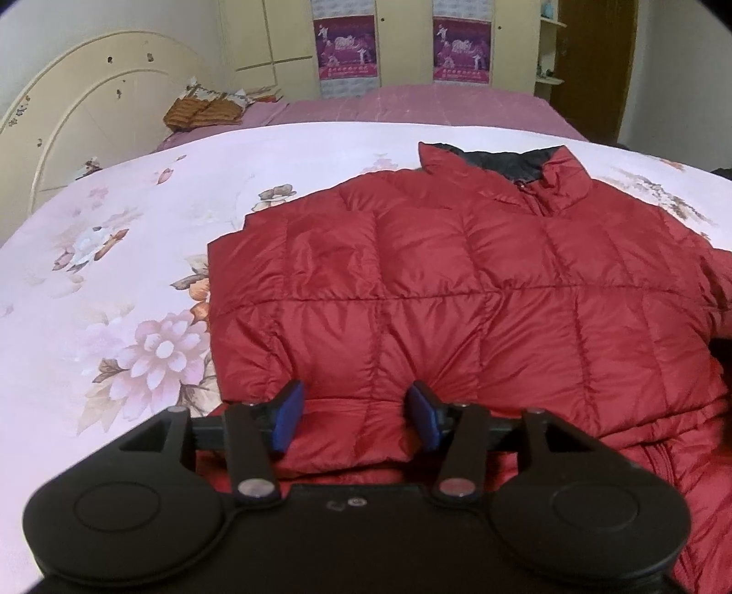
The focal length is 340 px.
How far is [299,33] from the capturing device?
161.2cm

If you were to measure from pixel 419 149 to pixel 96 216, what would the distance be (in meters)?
0.401

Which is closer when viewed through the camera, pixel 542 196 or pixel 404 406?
pixel 404 406

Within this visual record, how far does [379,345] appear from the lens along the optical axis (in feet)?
0.508

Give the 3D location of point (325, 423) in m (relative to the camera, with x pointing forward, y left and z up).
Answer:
(0.138, 0.015, -0.048)

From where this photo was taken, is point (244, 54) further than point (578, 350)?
Yes

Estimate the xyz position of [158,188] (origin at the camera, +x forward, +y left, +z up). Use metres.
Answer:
(0.352, 0.249, 0.152)

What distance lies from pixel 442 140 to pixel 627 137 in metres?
3.382

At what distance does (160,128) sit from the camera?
46.41 inches

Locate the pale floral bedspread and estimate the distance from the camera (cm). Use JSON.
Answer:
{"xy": [115, 274], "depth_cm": 25.3}

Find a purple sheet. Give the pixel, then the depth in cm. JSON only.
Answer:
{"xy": [412, 108], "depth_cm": 124.8}

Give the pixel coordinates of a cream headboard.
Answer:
(92, 101)

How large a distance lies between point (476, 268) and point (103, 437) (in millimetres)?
237

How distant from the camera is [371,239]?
0.193m

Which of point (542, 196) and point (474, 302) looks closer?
point (474, 302)

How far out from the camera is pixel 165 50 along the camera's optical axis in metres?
1.045

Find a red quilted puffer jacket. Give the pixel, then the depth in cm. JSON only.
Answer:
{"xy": [458, 283], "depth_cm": 16.6}

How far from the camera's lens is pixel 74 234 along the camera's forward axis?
1.029 ft

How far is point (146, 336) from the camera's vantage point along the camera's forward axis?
0.667 ft

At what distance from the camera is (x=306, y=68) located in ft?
5.944

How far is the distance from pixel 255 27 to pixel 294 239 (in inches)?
91.84
